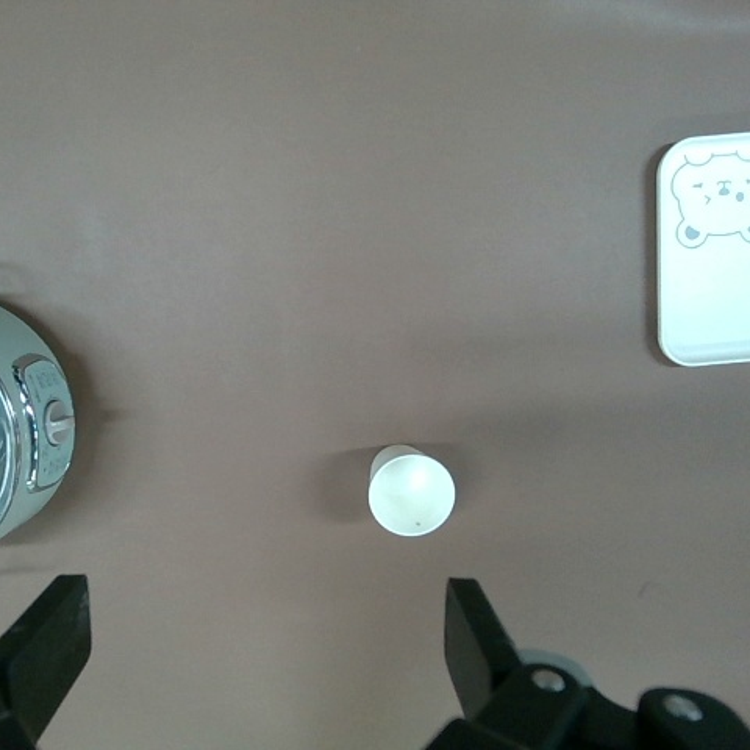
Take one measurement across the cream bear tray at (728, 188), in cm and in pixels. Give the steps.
Real span ≈ 22.1 cm
Opposite edges: (728, 135), (728, 361)
Span in the image = 361 - 135 = 226 px
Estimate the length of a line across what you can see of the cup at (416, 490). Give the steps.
Real span ≈ 7.6 cm
Opposite edges: (369, 490), (453, 490)
Span in the image = 453 - 369 = 84 px
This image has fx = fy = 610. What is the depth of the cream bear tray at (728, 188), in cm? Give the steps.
Depth = focal length * real span / span in the image = 610 * 22.1 / 226 = 59.7 cm
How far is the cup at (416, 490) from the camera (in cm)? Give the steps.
Depth = focal length * real span / span in the image = 610 * 7.6 / 84 = 55.2 cm
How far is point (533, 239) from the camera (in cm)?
59.9
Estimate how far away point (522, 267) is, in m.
0.603
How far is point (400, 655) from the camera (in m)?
0.658
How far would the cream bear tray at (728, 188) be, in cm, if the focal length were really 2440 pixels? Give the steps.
Depth = focal length * real span / span in the image = 2440 * 22.1 / 226 = 238.6 cm
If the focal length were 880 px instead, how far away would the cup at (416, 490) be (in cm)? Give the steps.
Depth = focal length * real span / span in the image = 880 * 7.6 / 84 = 79.6 cm
